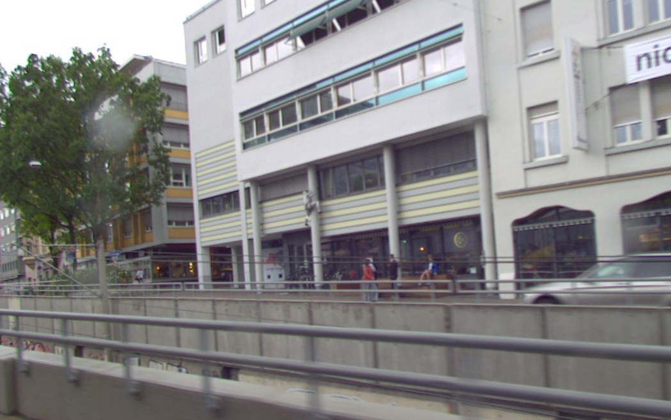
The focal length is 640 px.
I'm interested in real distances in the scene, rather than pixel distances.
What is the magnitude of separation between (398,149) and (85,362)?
15.1m

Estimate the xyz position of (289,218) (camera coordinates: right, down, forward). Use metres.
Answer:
(-2.36, 0.44, 33.11)

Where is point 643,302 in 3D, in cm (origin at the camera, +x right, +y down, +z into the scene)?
(593, 173, 1200)

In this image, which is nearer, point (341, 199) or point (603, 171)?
point (603, 171)

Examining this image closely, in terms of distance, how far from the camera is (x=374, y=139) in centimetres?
2741

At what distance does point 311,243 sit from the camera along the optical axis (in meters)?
30.9

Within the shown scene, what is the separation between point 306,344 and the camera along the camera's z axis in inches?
597

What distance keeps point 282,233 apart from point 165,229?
22.7m

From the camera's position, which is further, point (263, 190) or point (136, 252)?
point (136, 252)

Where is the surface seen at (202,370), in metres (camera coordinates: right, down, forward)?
(-3.83, 4.49, 18.14)

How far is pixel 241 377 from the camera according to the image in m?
16.9

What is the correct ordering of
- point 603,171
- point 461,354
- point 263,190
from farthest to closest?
1. point 263,190
2. point 603,171
3. point 461,354

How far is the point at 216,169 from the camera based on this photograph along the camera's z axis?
3939 cm

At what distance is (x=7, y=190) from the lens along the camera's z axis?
1731 inches

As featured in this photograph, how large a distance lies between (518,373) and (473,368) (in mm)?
907

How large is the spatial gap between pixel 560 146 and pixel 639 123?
8.55 feet

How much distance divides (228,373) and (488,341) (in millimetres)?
8615

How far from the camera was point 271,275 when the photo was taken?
3902cm

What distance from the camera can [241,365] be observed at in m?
17.0

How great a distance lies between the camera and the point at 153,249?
54.6 m

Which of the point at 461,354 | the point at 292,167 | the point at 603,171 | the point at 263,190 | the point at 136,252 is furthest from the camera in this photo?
the point at 136,252

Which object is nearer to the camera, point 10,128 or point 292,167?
point 292,167

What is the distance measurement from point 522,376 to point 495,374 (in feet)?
1.74
